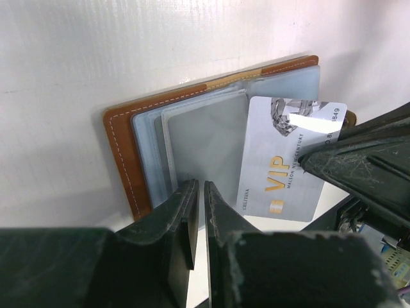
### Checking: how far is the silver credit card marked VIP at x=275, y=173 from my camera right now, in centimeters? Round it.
It's roughly 17 cm from the lens.

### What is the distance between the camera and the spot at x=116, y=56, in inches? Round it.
About 4 in from the camera.

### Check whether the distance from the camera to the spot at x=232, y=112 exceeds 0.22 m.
Nope.

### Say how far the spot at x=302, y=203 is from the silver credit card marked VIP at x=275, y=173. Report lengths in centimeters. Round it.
About 3 cm apart.

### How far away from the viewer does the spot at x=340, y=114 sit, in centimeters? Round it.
Roughly 14 cm from the viewpoint.

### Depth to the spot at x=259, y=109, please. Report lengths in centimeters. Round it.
About 15 cm.

